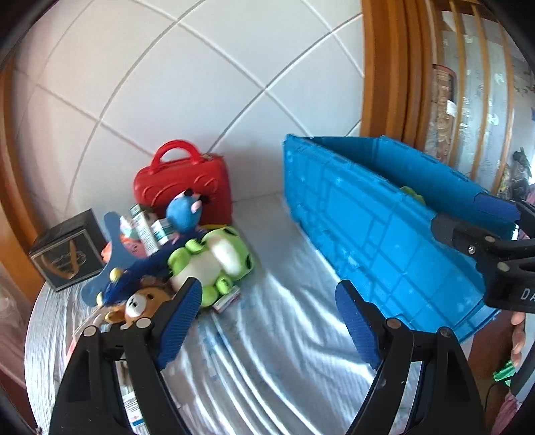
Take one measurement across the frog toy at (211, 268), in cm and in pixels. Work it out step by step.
Actual span ≈ 14.0 cm
Edges: (191, 239), (228, 293)
Apparent span = sqrt((228 - 191)^2 + (293 - 239)^2) = 65 px
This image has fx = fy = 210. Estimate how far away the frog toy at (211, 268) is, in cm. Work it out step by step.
Depth = focal length * actual span / apparent span = 210 * 14.0 / 65 = 45.2 cm
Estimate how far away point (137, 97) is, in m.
0.470
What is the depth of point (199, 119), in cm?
60.0
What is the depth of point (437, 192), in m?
0.450
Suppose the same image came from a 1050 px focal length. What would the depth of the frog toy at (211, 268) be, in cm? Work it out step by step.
Depth = focal length * actual span / apparent span = 1050 * 14.0 / 65 = 226.2 cm
